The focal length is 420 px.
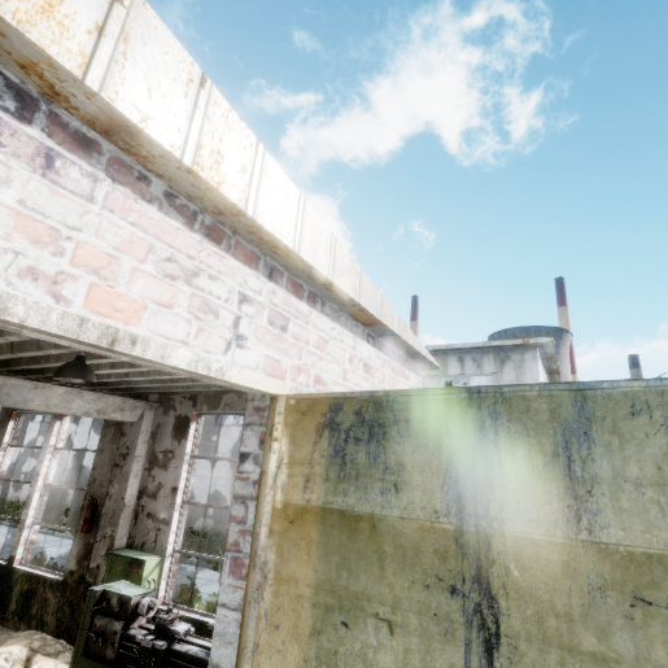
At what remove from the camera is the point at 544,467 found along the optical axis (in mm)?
2068

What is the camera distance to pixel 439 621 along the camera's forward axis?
216cm

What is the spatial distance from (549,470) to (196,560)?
51.1ft

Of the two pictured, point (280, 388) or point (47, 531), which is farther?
point (47, 531)

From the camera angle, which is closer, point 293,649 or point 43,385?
point 293,649

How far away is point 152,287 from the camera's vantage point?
2376 millimetres

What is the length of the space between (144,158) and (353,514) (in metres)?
2.38

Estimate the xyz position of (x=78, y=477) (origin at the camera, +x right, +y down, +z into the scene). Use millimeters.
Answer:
(-14306, 8044, 25053)

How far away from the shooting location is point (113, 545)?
7.87 metres

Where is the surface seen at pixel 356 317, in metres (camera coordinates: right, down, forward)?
(0.25, -0.19, 4.50)

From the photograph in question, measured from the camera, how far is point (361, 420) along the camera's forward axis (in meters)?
2.75

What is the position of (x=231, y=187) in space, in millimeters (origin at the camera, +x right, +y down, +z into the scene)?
(-632, -925, 2615)

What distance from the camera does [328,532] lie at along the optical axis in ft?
8.74

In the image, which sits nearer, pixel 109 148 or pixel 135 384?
pixel 109 148

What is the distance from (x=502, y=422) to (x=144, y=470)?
7919mm

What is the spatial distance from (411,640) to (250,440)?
1.69 m

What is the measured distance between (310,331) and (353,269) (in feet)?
2.59

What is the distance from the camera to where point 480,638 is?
204 centimetres

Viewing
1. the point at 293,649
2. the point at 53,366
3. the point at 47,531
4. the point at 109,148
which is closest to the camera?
the point at 109,148

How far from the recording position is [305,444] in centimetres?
296

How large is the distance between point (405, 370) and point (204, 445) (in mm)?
17685

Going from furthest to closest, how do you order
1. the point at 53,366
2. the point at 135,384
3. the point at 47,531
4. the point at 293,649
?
the point at 47,531 → the point at 135,384 → the point at 53,366 → the point at 293,649

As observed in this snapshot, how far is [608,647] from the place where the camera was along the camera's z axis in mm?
1753
